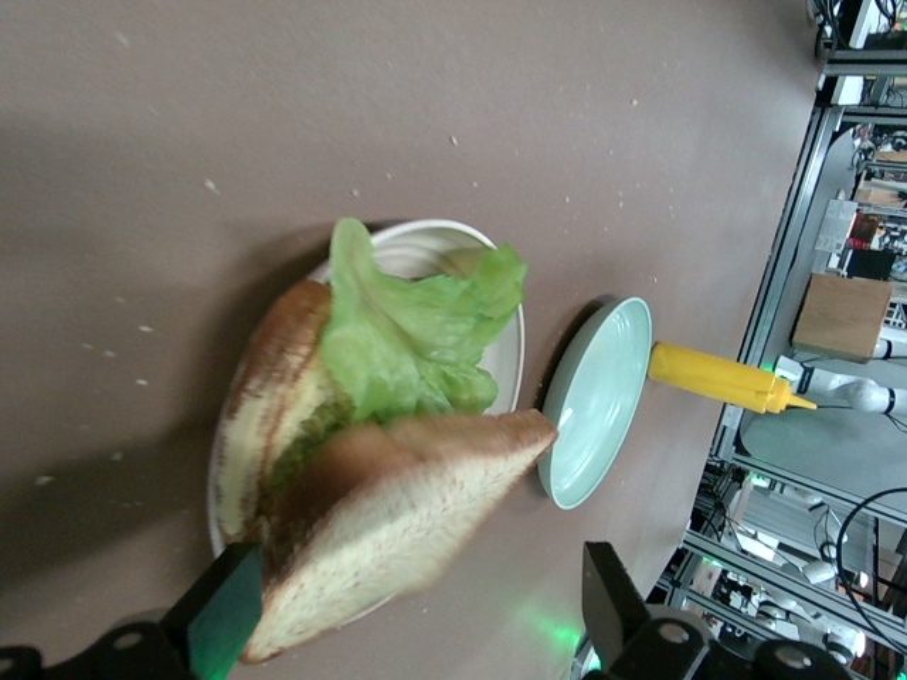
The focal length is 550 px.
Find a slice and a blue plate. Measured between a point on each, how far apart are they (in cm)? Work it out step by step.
Slice: at (379, 513), depth ≈ 17.5 cm
Blue plate: at (600, 376), depth ≈ 52.4 cm
Offset across the image ≈ 16.2 cm
Depth offset = 52.4 - 17.5 = 34.9 cm
Total distance = sqrt(offset across the image^2 + depth offset^2) = sqrt(16.2^2 + 34.9^2) = 38.5 cm
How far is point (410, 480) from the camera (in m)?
0.18
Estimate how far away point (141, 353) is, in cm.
17.7
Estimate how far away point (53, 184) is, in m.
0.14
